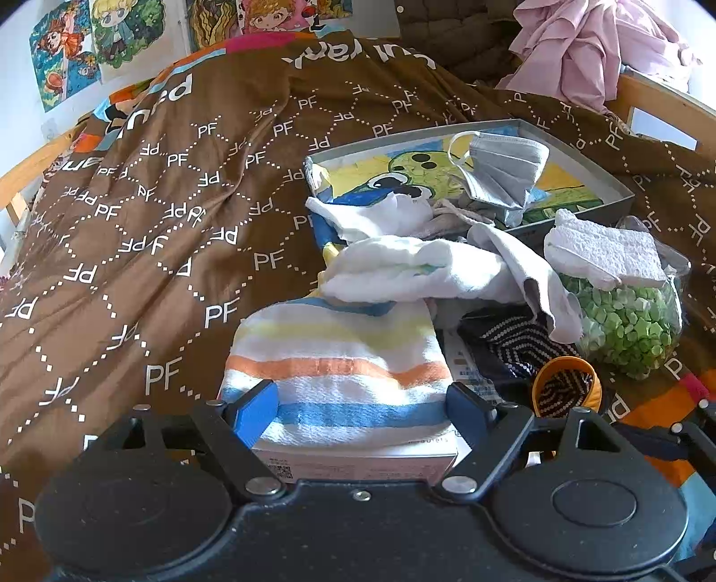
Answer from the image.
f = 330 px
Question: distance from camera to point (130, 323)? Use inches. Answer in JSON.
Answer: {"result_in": 9}

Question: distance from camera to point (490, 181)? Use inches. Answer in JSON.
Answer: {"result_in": 11}

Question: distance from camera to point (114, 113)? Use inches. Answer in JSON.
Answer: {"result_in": 23}

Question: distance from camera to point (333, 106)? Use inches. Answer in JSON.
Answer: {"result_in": 19}

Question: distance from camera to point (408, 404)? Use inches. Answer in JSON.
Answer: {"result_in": 6}

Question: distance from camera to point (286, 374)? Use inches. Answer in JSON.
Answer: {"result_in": 6}

